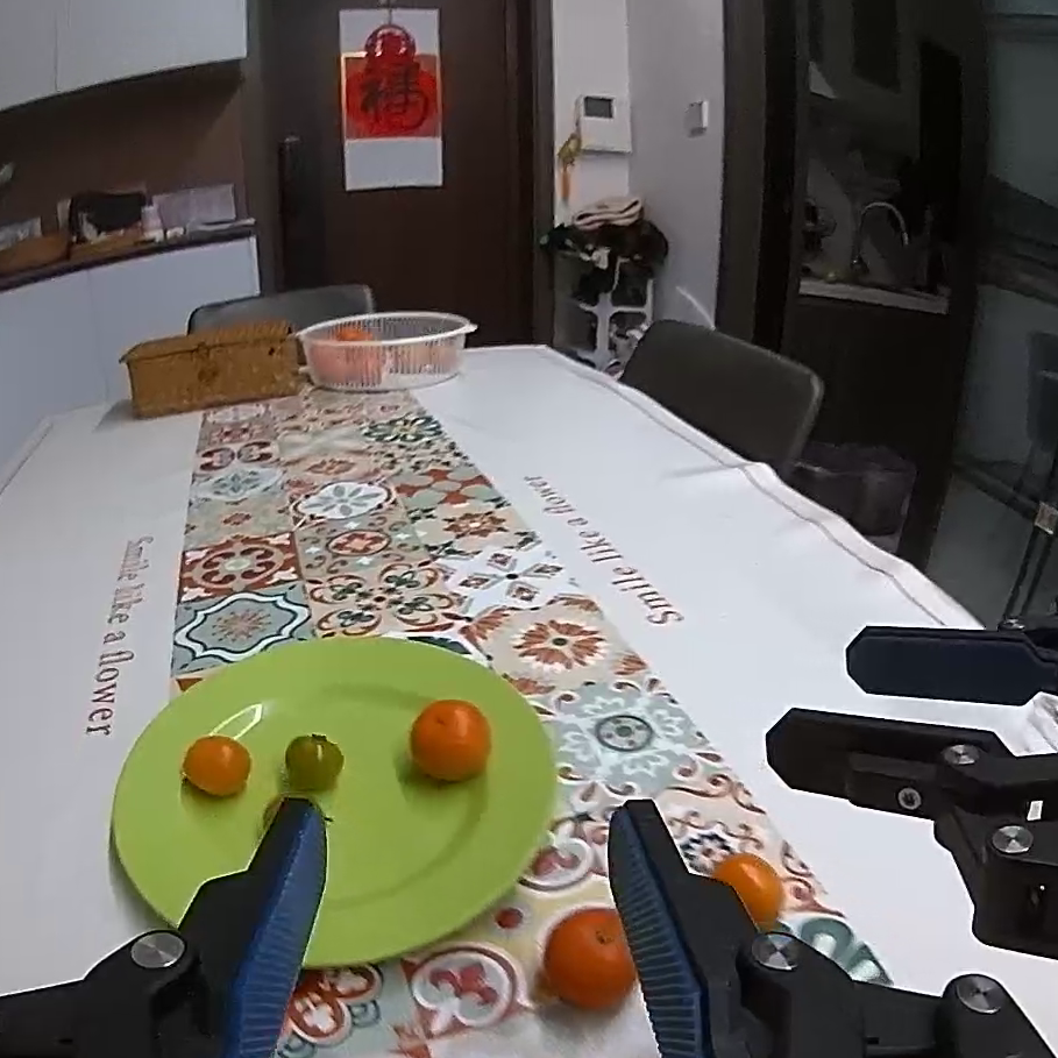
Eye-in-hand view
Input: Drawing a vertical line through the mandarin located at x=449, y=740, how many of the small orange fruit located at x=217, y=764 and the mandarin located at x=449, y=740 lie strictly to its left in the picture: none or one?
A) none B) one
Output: B
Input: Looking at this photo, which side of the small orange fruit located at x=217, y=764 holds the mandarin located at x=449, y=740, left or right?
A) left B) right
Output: B
